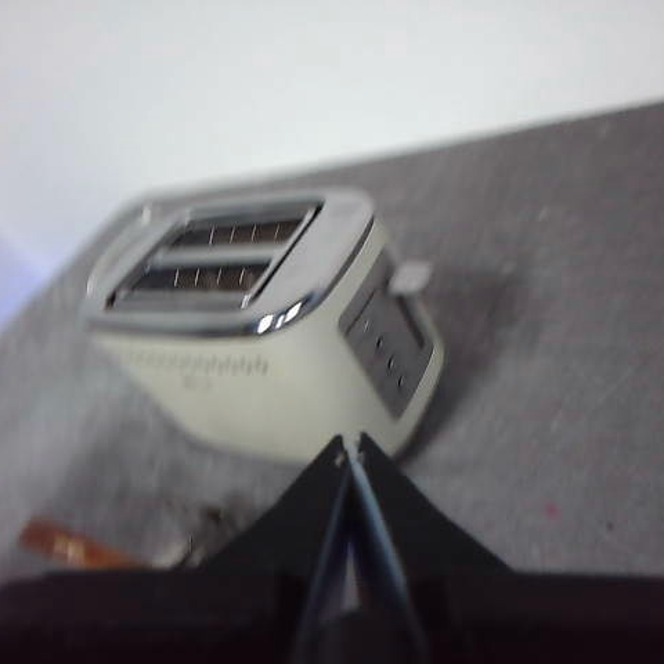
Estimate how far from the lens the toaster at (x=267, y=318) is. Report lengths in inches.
15.0 in.
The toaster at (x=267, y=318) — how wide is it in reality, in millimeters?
264 mm.
